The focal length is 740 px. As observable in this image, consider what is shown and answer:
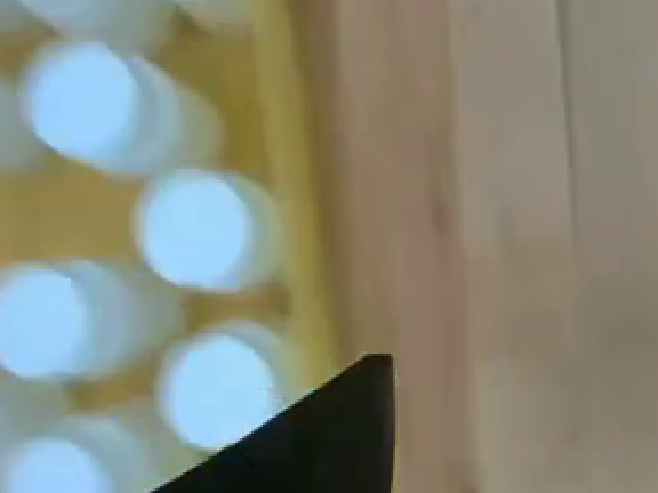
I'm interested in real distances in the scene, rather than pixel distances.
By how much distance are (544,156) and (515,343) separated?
75 millimetres

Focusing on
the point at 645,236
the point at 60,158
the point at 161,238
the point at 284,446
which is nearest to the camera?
the point at 284,446

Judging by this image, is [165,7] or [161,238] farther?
[165,7]

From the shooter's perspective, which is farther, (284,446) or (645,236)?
(645,236)

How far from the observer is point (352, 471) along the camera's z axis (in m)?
0.081

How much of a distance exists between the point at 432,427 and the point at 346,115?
0.424 feet

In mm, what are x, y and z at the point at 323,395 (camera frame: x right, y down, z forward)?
(0, 18, 91)

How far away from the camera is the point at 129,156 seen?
25.9 centimetres

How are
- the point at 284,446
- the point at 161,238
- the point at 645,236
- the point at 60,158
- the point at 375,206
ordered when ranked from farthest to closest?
the point at 60,158 → the point at 375,206 → the point at 645,236 → the point at 161,238 → the point at 284,446

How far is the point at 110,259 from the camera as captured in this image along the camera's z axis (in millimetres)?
323

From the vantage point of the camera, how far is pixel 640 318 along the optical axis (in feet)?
0.887

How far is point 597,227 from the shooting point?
27.5cm

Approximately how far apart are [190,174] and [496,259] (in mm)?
119

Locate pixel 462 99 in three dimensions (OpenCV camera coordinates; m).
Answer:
(0.053, -0.058, 0.290)

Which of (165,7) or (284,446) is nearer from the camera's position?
(284,446)

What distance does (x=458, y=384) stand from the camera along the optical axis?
28.8 cm

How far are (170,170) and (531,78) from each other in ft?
0.460

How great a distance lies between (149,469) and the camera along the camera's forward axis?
0.869 ft

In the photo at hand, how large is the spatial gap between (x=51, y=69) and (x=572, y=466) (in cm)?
22.9

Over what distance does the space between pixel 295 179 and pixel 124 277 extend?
0.073m

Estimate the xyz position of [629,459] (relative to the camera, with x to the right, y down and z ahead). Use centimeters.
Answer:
(11.6, 8.4, 27.0)

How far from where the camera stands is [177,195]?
0.239 metres

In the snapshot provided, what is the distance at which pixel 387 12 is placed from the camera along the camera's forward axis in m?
0.298
